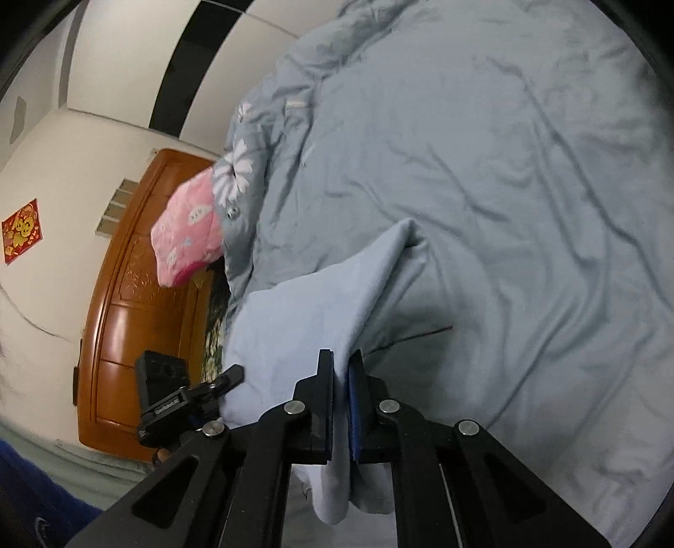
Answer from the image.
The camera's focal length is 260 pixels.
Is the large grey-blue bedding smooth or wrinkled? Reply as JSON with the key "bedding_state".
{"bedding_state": "wrinkled"}
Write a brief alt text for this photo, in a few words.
Gripper holding pale blue cloth over a bed
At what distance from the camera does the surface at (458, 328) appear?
approximately 7 inches
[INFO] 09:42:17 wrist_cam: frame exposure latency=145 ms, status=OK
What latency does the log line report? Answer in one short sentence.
The log line reports a latency of 145 ms.
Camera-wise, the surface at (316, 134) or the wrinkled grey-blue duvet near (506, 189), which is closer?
the wrinkled grey-blue duvet near (506, 189)
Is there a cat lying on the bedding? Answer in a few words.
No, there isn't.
